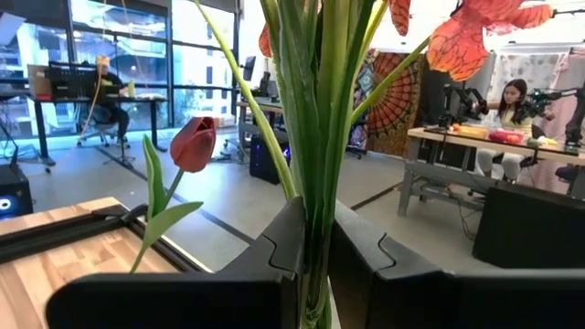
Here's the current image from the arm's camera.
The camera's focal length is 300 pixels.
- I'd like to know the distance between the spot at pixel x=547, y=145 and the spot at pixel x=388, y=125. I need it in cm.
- About 255.8 centimetres
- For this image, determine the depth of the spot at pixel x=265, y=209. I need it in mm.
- About 2681 millimetres
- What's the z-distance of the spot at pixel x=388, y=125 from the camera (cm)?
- About 474.8 centimetres
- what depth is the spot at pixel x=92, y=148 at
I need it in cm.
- About 385.2 centimetres
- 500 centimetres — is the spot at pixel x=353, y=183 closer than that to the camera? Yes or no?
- Yes
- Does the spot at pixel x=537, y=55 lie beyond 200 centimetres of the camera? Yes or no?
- Yes
